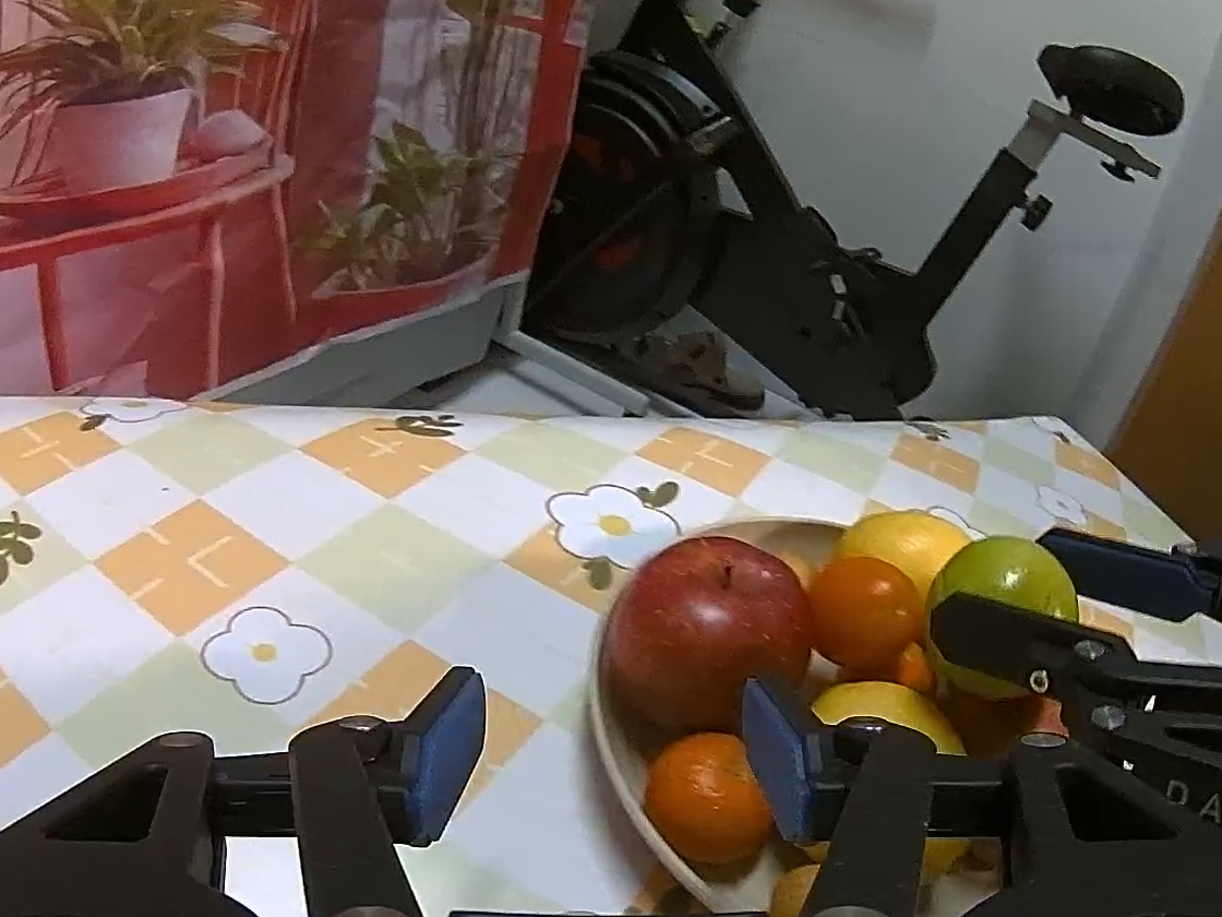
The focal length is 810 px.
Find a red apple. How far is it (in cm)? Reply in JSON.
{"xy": [714, 611], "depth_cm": 22.0}
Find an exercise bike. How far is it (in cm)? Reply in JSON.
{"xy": [641, 237], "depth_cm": 127.0}
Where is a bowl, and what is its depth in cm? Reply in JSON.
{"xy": [629, 745], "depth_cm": 22.7}
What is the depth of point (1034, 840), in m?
0.07
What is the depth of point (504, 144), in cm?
105.8
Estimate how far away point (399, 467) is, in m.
0.34
